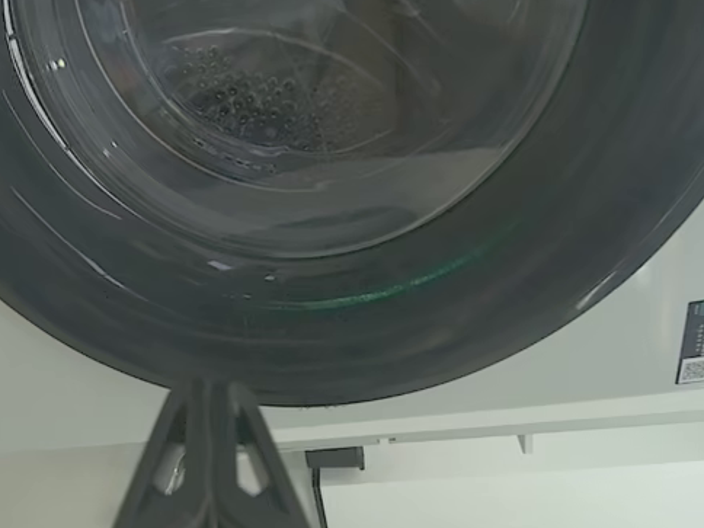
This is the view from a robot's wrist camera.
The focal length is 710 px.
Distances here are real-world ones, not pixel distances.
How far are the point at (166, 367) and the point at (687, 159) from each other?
282 millimeters
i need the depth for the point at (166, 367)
396 millimeters
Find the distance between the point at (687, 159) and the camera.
370 millimeters
